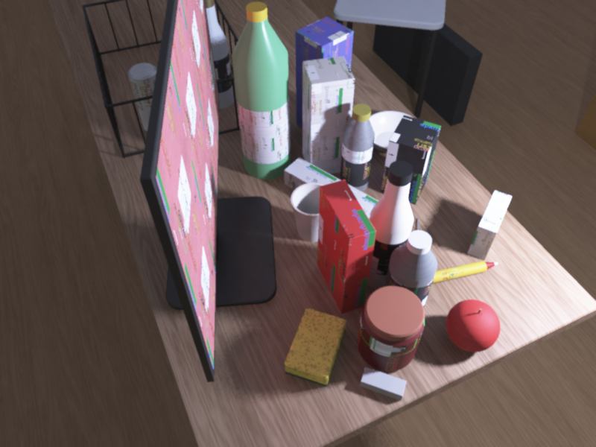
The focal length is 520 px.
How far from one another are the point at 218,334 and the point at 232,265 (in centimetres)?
11.7

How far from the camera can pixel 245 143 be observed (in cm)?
92.5

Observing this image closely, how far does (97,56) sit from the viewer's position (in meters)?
1.10

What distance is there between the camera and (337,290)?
768 mm

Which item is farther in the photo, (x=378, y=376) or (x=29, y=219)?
(x=29, y=219)

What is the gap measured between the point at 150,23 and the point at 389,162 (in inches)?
31.79

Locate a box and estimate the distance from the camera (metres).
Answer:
(325, 110), 0.865 metres

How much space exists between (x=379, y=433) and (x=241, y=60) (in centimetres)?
113.0

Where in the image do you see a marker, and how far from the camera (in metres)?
(462, 270), 0.817 metres

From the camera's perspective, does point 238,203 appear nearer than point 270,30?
No

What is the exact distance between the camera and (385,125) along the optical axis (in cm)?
105.3

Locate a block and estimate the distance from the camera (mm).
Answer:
(383, 383), 702 mm

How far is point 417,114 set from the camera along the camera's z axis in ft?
7.78

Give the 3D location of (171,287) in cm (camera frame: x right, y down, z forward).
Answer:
(-19.5, 9.8, 80.9)

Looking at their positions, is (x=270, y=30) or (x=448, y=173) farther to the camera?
(x=448, y=173)

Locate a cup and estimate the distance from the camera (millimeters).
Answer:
(308, 205), 881 millimeters

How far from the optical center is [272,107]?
85.1 centimetres

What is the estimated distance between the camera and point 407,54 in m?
2.46

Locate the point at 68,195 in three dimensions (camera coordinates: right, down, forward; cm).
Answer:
(-91.2, -11.1, 208.9)

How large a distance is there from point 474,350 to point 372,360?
0.14m

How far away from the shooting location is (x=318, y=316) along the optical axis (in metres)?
0.75
